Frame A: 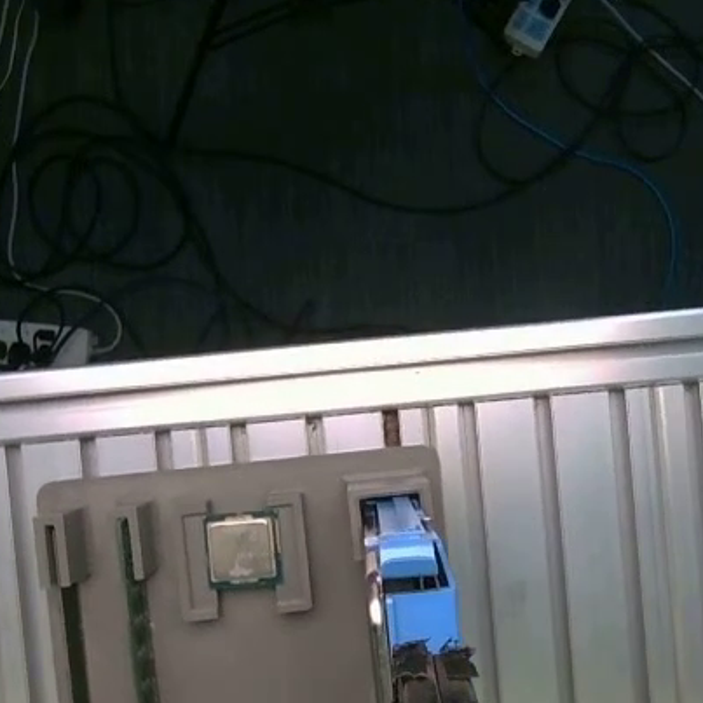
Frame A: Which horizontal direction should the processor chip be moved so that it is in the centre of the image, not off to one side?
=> Right.
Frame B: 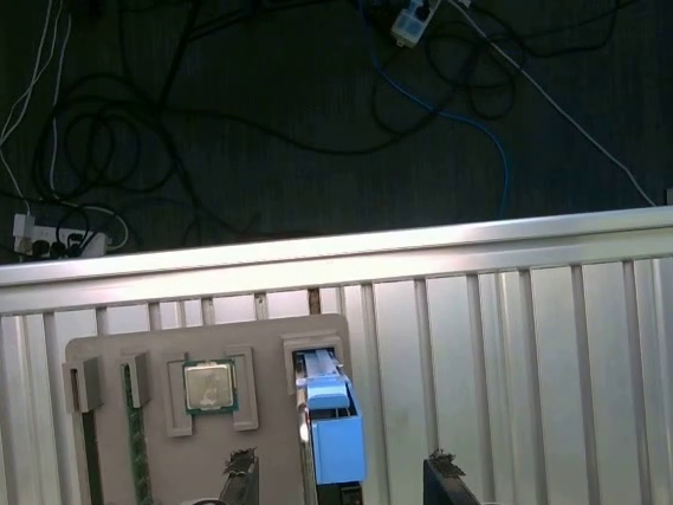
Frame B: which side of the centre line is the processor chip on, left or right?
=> Left.
